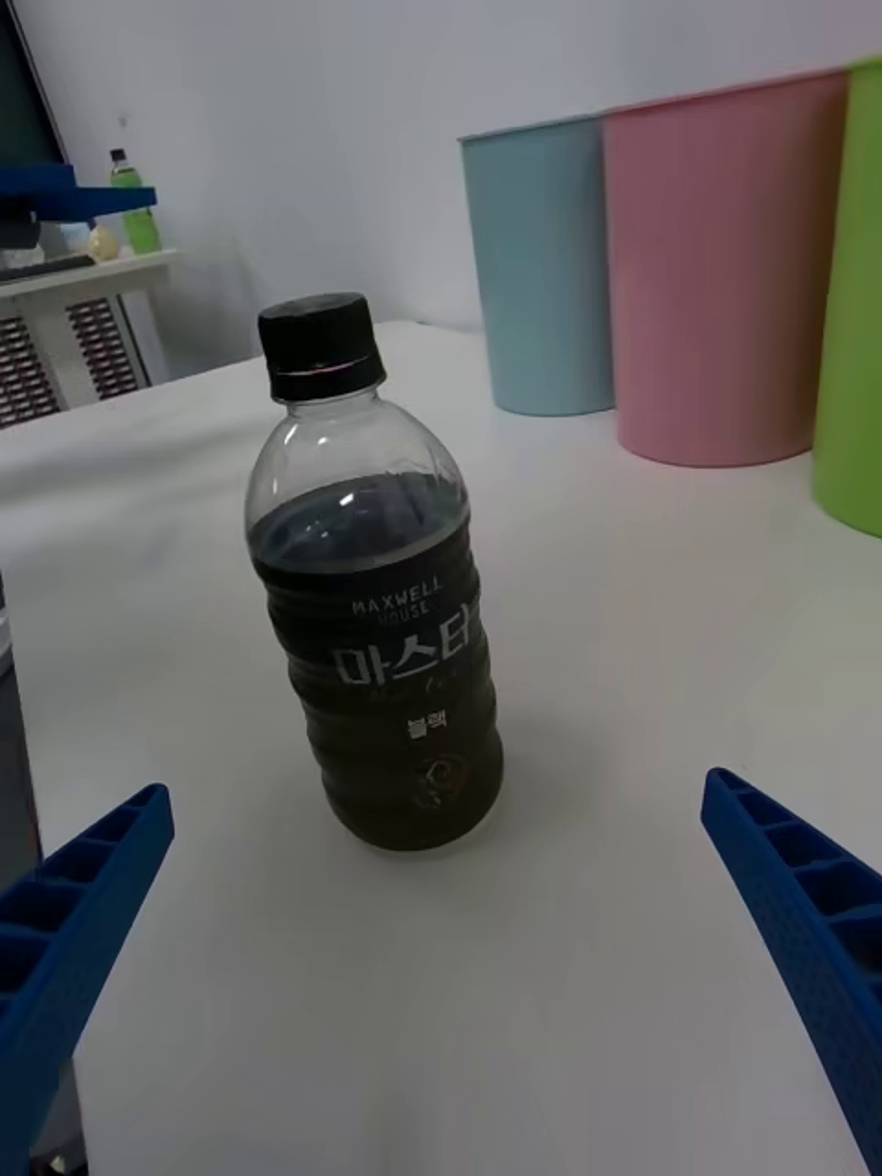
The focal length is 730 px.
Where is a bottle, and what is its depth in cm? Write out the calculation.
Location: (359, 541)
Opposite edges: (266, 586), (472, 558)
Size in the image = √((472 - 266)² + (586 - 558)²) = 208 px
Physical size ≈ 6.1 cm
Depth = focal length × physical size / size in the image = 730 × 6.1 / 208 = 21.4 cm
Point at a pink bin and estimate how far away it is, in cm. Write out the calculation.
Location: (721, 243)
Opposite edges: (726, 90), (726, 465)
Size in the image = 465 - 90 = 375 px
Physical size ≈ 22.2 cm
Depth = focal length × physical size / size in the image = 730 × 22.2 / 375 = 43.2 cm
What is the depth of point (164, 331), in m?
2.683
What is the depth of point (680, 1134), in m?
0.176
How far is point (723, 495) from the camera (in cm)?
47.2
